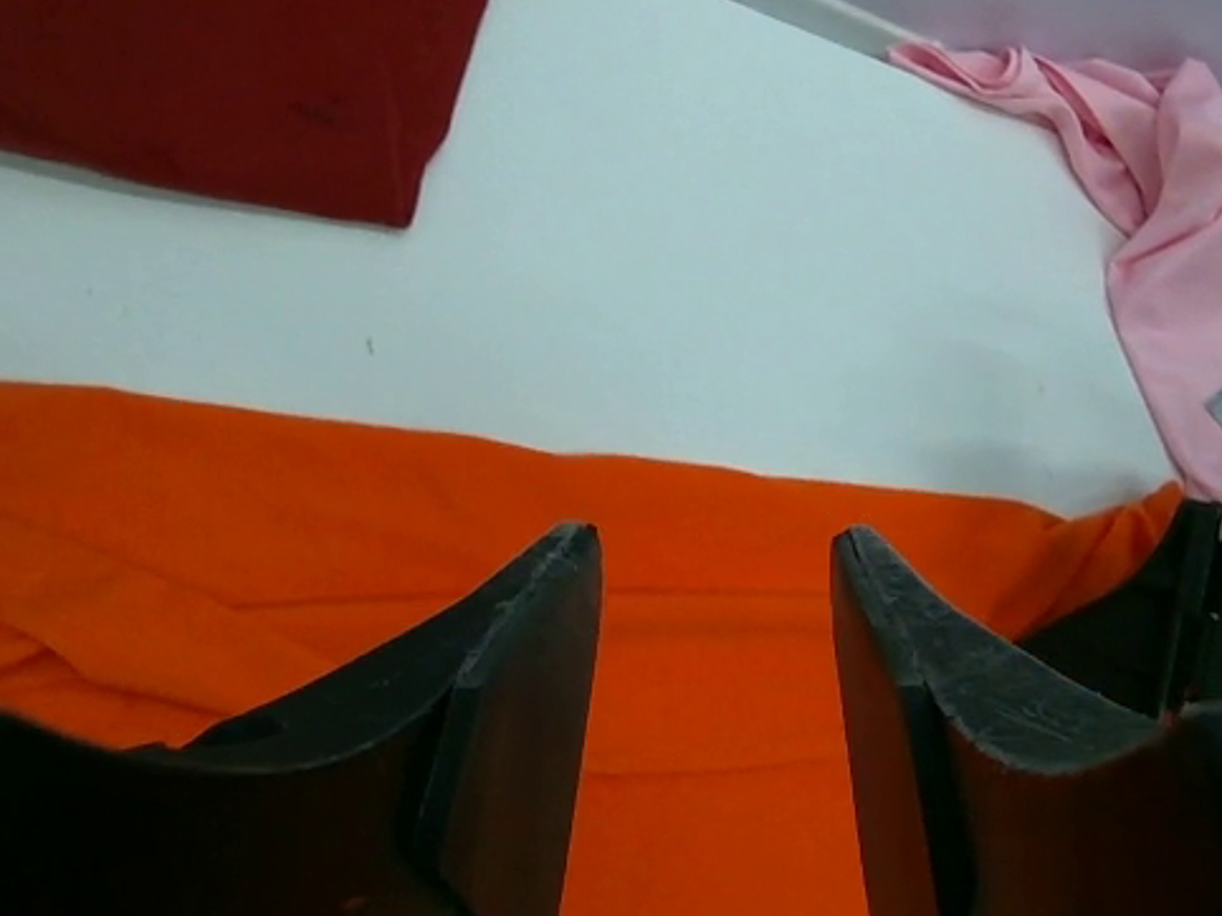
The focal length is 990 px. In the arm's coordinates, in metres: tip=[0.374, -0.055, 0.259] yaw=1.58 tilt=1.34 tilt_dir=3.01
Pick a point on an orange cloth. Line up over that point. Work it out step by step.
Orange cloth: pixel (160, 563)
Going straight down, the gripper lands at: (398, 719)
Offset right in the picture ≈ -0.082 m
Offset up in the picture ≈ 0.046 m
Picture right, in the arm's axes = (cos(yaw), sin(yaw)) = (cos(1.58), sin(1.58)) = (-0.009, 1.000)
Picture up, in the arm's axes = (-sin(yaw), cos(yaw)) = (-1.000, -0.009)
Move = offset right · picture right + offset up · picture up = -0.082 · (-0.009, 1.000) + 0.046 · (-1.000, -0.009) = (-0.045, -0.082) m
Goal = tip + move = (0.374, -0.055) + (-0.045, -0.082) = (0.329, -0.137) m
Length of the move = √((-0.045)² + (-0.082)²) = 0.094 m
Lined up already (within 0.02 m)? 0.094 ≥ 0.02, so no
